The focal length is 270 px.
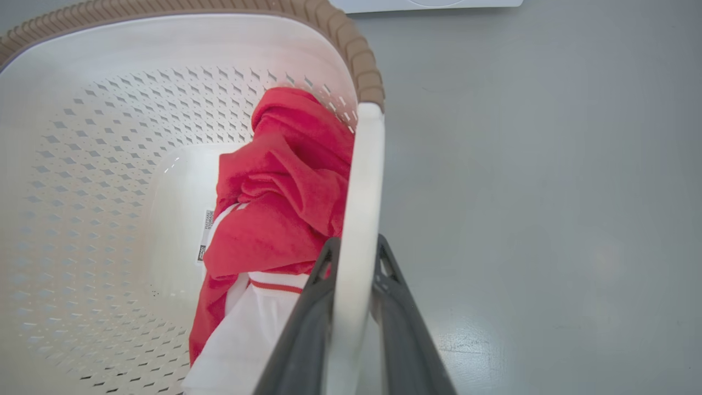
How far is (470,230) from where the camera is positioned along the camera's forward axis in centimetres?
35.7

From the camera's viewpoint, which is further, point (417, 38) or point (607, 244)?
point (417, 38)

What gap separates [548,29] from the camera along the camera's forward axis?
0.37 meters

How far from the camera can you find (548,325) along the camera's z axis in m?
0.32

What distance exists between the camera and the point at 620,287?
0.31m

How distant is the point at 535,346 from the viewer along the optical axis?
0.32 metres

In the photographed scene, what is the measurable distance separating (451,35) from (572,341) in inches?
17.62

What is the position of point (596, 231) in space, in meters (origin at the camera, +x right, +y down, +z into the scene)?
(0.310, 0.042, 0.325)

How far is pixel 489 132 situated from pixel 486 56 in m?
0.12

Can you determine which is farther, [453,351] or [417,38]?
[417,38]

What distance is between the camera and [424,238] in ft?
1.21

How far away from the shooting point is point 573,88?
1.157ft

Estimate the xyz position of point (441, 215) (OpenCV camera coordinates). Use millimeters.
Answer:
(126, 23, 368)

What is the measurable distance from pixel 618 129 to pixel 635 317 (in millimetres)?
238

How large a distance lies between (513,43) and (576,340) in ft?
1.33

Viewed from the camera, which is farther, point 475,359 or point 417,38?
point 417,38

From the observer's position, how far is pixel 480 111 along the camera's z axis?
375 millimetres

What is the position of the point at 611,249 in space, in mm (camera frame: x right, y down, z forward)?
(325, 63, 318)

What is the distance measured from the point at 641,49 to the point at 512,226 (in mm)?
310

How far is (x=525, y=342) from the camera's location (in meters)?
0.32

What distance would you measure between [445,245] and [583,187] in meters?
0.19
